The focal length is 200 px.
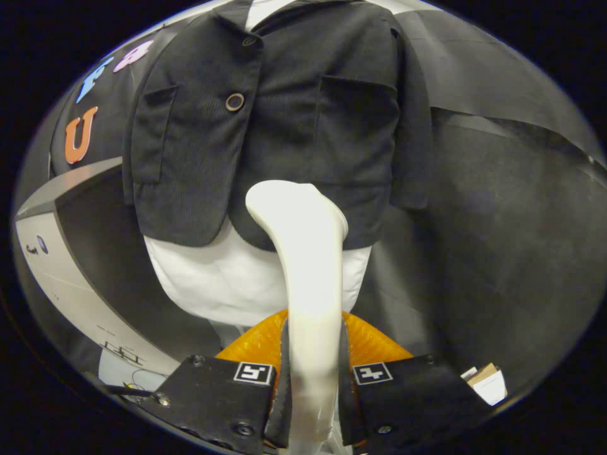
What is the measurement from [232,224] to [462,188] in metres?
0.480

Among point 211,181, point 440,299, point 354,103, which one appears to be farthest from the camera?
point 440,299

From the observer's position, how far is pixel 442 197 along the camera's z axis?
420 millimetres

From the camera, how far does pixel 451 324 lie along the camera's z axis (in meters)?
0.397

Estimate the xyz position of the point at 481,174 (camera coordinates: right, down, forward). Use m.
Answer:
(0.385, -0.138, 0.300)

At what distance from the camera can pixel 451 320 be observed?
15.74 inches

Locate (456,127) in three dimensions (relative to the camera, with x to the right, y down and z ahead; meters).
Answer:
(0.359, -0.284, 0.323)

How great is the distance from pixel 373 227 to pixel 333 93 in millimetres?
189

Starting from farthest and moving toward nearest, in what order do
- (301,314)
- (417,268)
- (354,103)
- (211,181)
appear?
(417,268)
(211,181)
(354,103)
(301,314)

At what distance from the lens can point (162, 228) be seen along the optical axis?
229 millimetres

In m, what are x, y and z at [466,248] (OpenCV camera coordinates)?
(0.388, 0.056, 0.369)

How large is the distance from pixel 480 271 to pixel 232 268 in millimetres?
512

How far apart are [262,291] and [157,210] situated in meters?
0.193

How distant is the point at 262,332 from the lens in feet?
0.335

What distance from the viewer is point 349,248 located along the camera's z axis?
24.1cm

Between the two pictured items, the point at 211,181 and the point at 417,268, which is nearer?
the point at 211,181

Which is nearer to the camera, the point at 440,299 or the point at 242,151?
the point at 242,151

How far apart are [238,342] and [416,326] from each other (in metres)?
0.682

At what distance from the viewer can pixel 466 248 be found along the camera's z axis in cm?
36.8

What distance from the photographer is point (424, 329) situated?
496 millimetres

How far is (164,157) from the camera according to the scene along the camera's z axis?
7.90 inches

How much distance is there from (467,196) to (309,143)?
0.401 m

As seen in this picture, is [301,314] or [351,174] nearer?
[301,314]
